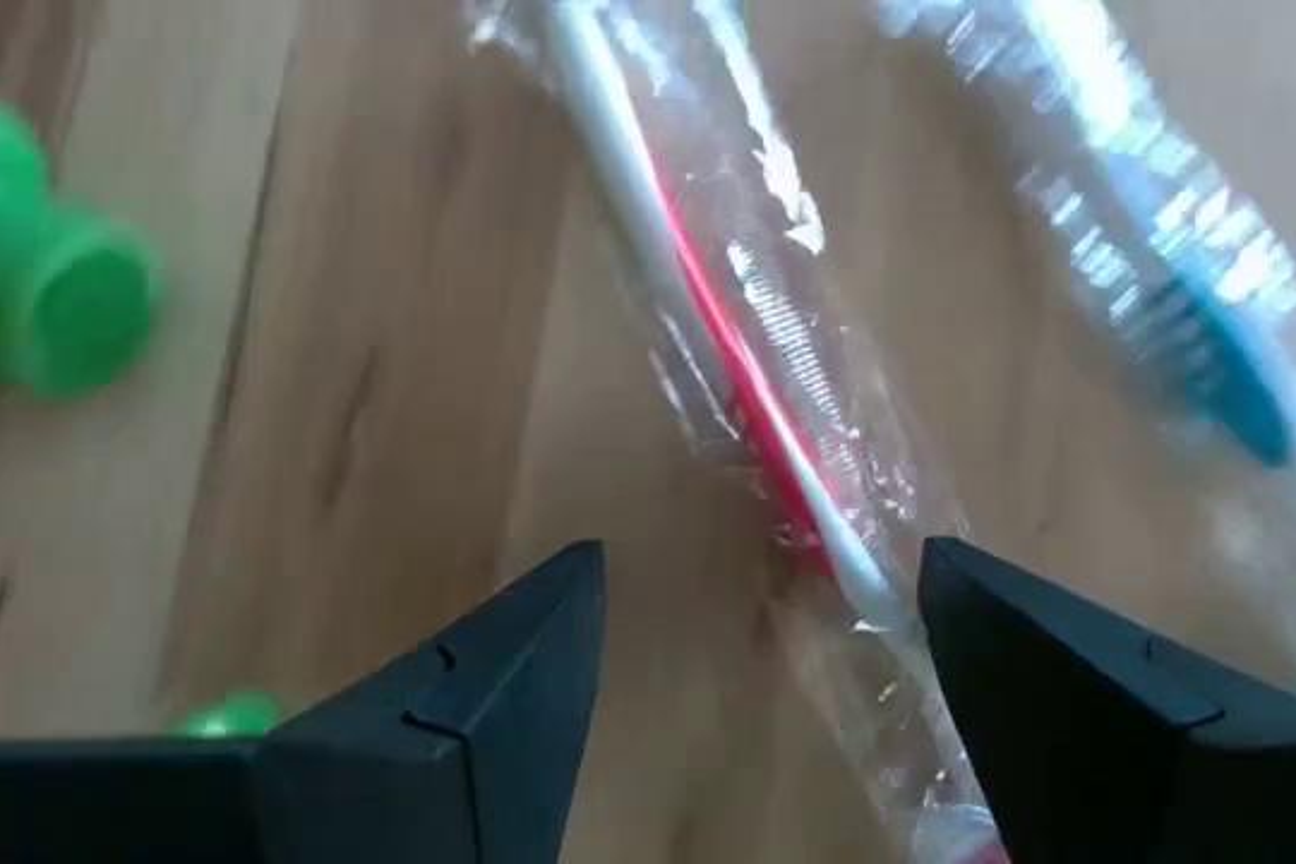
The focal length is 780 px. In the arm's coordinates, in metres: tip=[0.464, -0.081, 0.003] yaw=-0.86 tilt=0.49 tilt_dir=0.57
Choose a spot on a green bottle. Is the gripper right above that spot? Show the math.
Green bottle: pixel (39, 291)
Where the gripper would land: (772, 561)
Error right in the picture ~ -0.090 m
Error up in the picture ~ 0.032 m
Picture right, in the arm's axes = (cos(yaw), sin(yaw)) = (cos(-0.86), sin(-0.86)) = (0.652, -0.758)
Picture up, in the arm's axes = (-sin(yaw), cos(yaw)) = (0.758, 0.652)
Move = error right * picture right + error up * picture up = -0.090 * (0.652, -0.758) + 0.032 * (0.758, 0.652) = (-0.034, 0.089) m
Target = tip + move = (0.464, -0.081) + (-0.034, 0.089) = (0.430, 0.008) m
Distance to move = sqrt((-0.034)**2 + 0.089**2) = 0.095 m
Lined up (within 0.02 m)? 0.095 >= 0.02, so no
